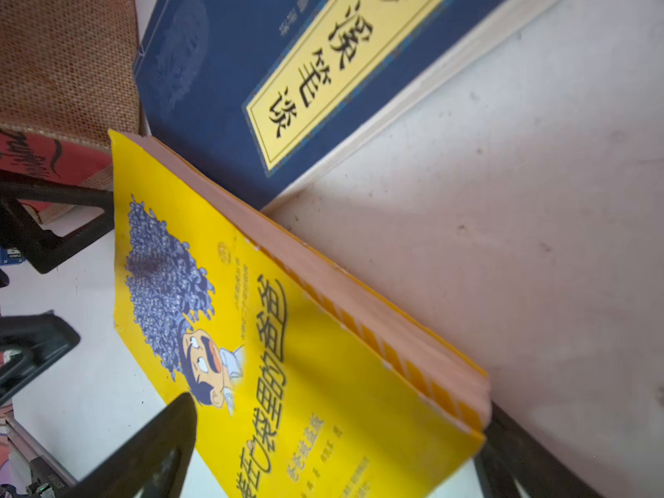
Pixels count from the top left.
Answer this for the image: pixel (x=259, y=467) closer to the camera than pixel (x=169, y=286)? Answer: Yep.
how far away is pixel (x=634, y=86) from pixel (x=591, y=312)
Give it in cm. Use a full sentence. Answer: Taking depth into account, pixel (x=591, y=312) and pixel (x=634, y=86) are 5.6 cm apart.
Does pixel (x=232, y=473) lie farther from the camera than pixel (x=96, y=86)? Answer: Nope.
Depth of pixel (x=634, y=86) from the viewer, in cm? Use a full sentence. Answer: Relative to the camera, pixel (x=634, y=86) sits at a depth of 7.0 cm.
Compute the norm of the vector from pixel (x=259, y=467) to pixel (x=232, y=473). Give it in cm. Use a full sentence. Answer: distance from pixel (x=259, y=467) to pixel (x=232, y=473) is roughly 2.5 cm
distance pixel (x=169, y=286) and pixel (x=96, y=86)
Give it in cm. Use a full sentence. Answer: distance from pixel (x=169, y=286) to pixel (x=96, y=86) is roughly 13.2 cm
